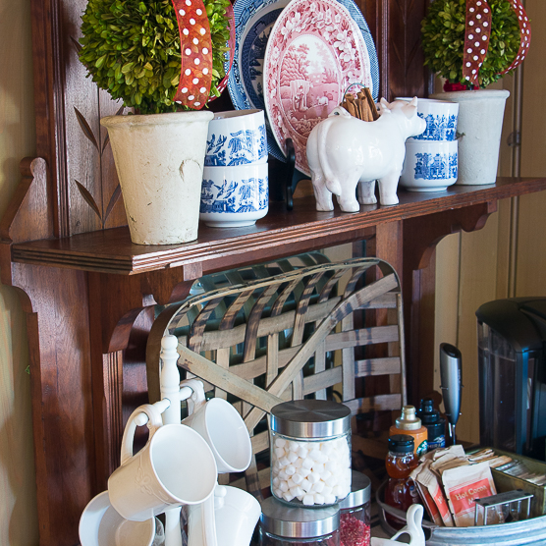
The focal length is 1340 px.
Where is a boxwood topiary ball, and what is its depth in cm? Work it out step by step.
Position in the image: (145, 37)
Edge pixels: (81, 41), (228, 33)
Size in the image = √((228 - 81)² + (41 - 33)²) = 147 px
Physical size ≈ 16.3 cm
Depth = focal length × physical size / size in the image = 1340 × 16.3 / 147 = 148.6 cm
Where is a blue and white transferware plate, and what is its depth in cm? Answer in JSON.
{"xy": [263, 21], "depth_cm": 182.5}
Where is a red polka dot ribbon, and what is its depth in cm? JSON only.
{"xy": [188, 26], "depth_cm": 146.5}
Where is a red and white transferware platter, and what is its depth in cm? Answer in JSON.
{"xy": [311, 67], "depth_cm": 187.6}
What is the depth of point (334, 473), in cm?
176.0
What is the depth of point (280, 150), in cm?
183.6
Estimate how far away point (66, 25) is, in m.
1.596
